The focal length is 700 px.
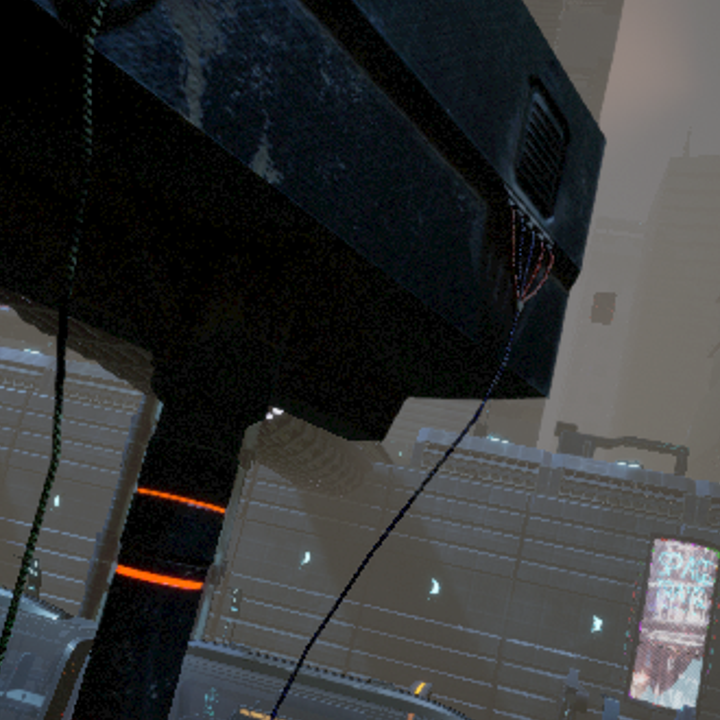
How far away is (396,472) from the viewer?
97.4 feet

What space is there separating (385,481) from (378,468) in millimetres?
651

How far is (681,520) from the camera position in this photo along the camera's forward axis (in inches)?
1073

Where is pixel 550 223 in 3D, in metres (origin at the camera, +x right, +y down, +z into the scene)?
(0.77, -0.52, 2.86)

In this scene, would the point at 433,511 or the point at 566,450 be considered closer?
the point at 433,511

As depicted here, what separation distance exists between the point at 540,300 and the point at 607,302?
2219 inches

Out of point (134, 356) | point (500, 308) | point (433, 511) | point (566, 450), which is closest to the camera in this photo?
point (500, 308)

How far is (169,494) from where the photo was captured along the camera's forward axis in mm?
2017

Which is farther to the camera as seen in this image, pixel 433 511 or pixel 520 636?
pixel 433 511

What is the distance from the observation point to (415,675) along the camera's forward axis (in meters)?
26.7

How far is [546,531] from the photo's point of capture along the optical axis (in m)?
27.7

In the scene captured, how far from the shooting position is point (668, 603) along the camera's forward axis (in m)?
26.1

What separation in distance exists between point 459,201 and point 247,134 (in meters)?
0.89

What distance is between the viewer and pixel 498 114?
2573mm

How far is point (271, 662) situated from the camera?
40.7 feet

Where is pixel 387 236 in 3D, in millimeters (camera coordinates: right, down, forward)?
(88, -350, 2163)

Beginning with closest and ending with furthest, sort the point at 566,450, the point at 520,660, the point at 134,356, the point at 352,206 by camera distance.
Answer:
1. the point at 352,206
2. the point at 134,356
3. the point at 520,660
4. the point at 566,450

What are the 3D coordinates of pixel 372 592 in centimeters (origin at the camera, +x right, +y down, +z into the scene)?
(54, 991, 2833)

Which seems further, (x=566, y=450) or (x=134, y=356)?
(x=566, y=450)

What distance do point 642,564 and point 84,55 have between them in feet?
95.2

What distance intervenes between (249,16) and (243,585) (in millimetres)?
29776

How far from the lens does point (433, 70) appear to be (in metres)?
2.29

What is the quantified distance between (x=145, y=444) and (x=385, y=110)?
54.6ft
